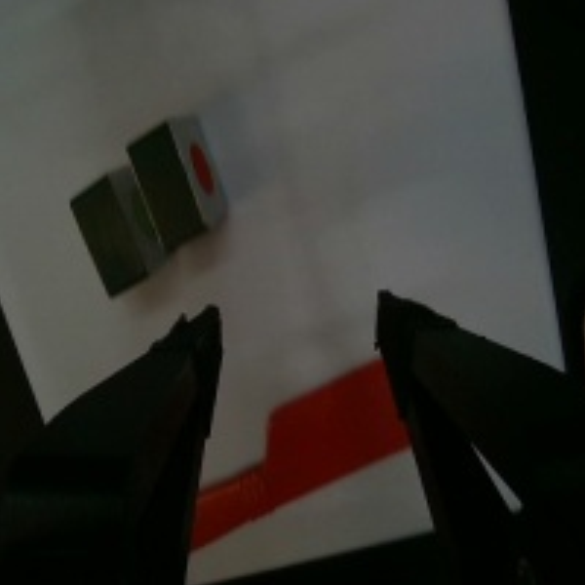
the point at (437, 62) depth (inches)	8
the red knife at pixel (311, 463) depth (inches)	10
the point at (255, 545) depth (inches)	11
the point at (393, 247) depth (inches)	9
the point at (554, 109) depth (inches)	8
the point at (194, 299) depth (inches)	9
